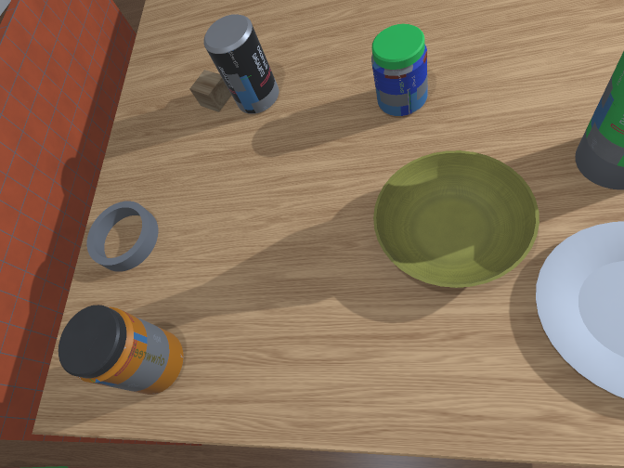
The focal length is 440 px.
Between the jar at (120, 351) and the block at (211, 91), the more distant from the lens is the block.
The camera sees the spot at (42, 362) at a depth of 67.0 centimeters.
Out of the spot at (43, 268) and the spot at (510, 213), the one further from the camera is the spot at (43, 268).
